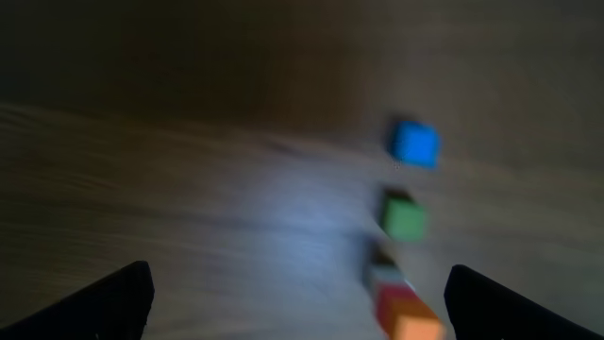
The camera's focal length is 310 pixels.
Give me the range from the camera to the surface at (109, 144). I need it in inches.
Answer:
9.6in
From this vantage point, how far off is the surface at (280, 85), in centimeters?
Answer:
24.1cm
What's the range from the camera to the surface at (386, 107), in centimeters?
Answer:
24.4cm
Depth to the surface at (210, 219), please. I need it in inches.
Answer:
9.9in
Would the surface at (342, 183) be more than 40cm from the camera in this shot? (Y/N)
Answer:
N
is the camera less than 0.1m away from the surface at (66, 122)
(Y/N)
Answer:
N
